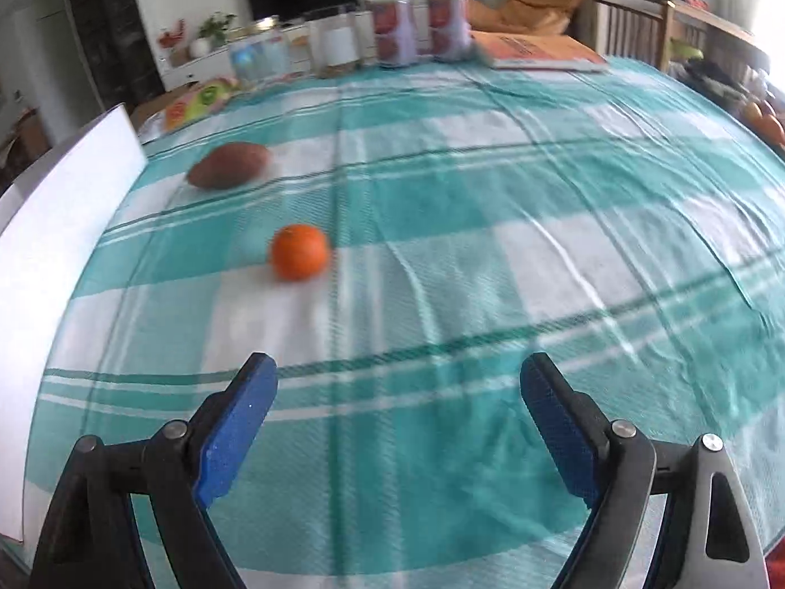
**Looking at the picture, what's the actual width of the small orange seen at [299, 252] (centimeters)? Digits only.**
3.6

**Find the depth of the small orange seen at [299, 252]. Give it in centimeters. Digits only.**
18.9

